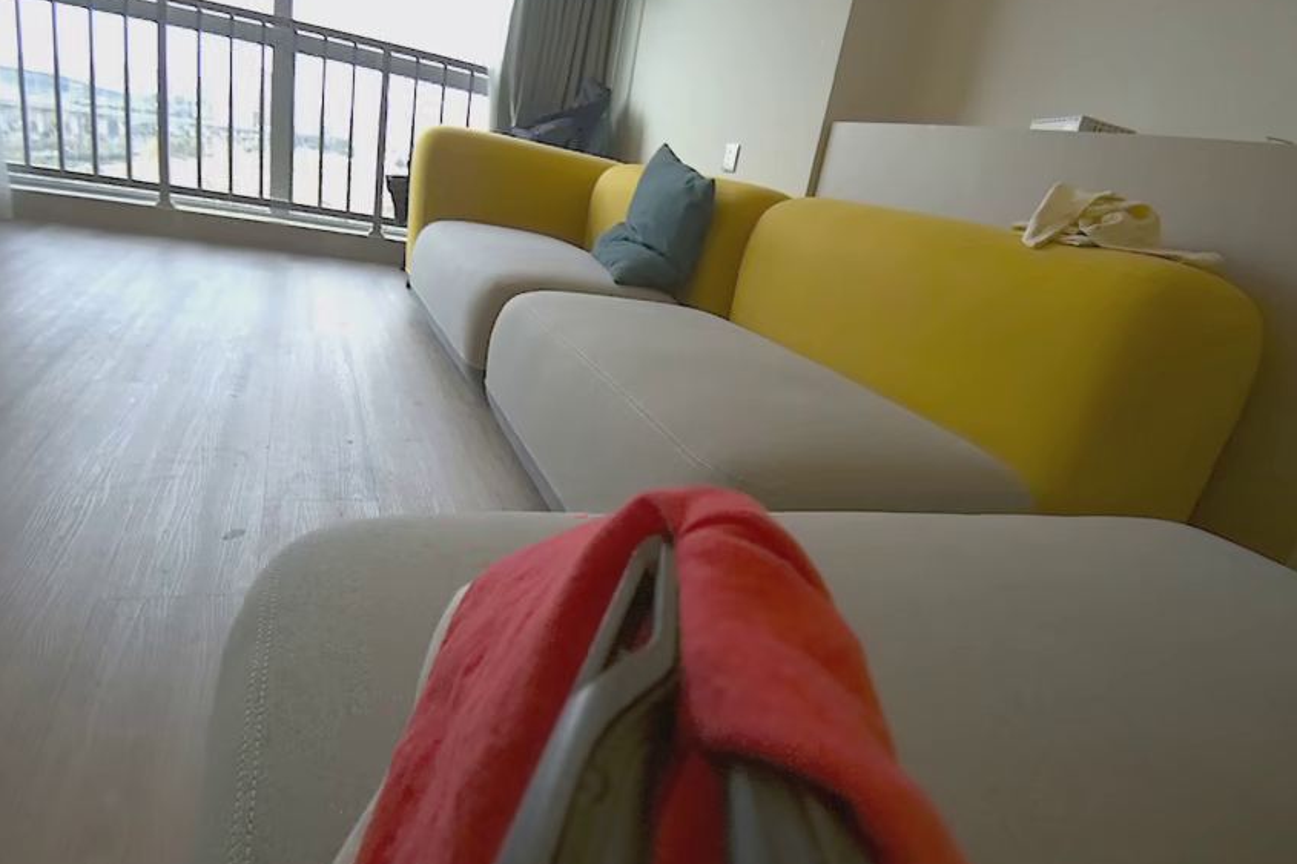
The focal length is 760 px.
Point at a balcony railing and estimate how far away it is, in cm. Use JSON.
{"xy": [273, 115], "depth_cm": 313.7}
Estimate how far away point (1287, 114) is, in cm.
132.7
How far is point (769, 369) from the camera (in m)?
1.261
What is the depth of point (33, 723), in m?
0.759
